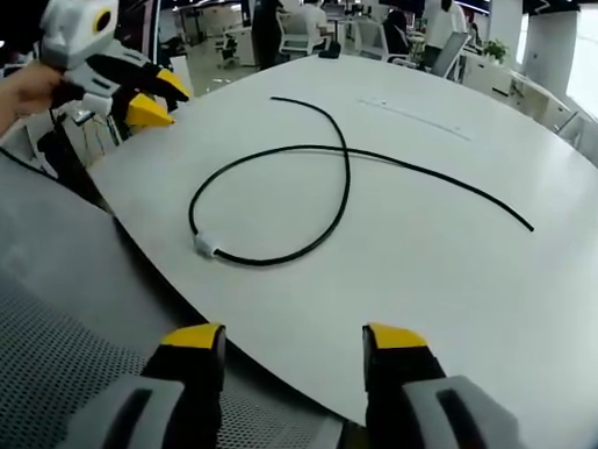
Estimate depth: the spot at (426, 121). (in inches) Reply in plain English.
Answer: In this image, the depth of the spot at (426, 121) is roughly 19.0 in.
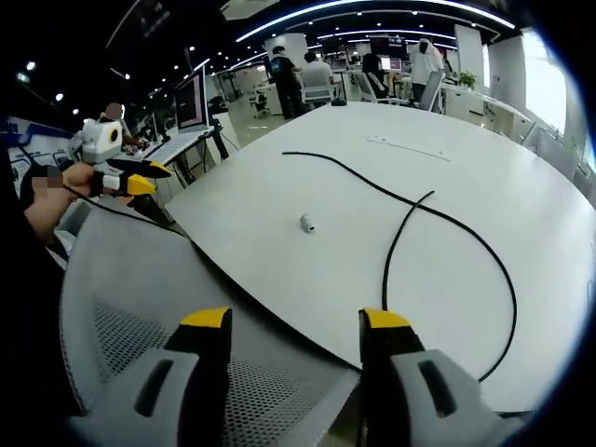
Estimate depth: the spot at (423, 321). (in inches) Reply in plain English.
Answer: In this image, the depth of the spot at (423, 321) is roughly 7.8 in.
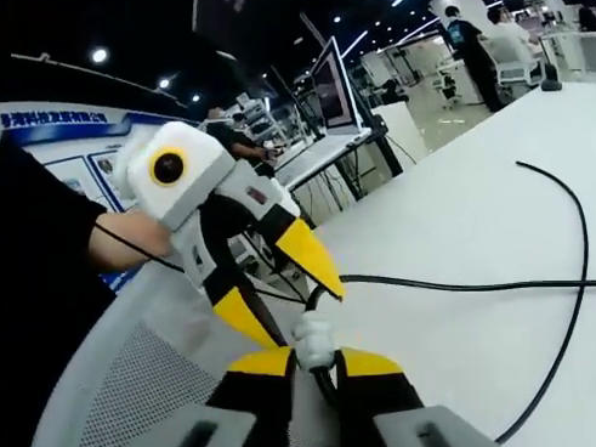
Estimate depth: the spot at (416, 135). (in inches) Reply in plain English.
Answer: In this image, the depth of the spot at (416, 135) is roughly 76.2 in.
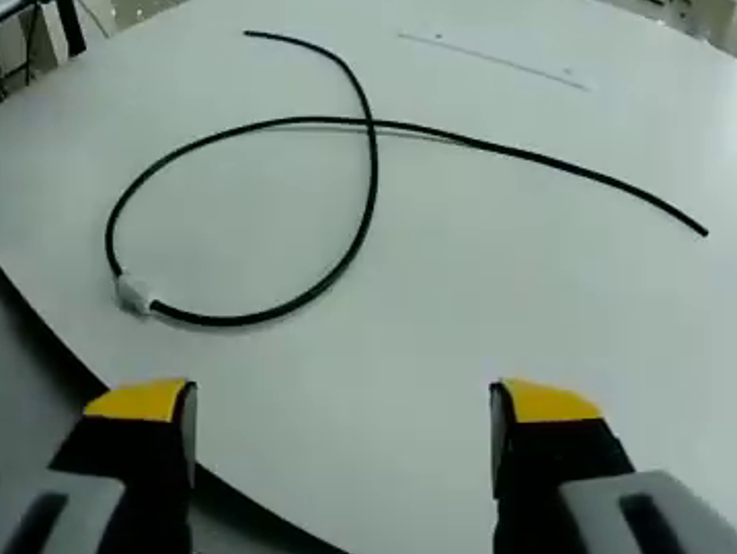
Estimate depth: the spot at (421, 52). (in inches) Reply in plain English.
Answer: In this image, the depth of the spot at (421, 52) is roughly 16.1 in.
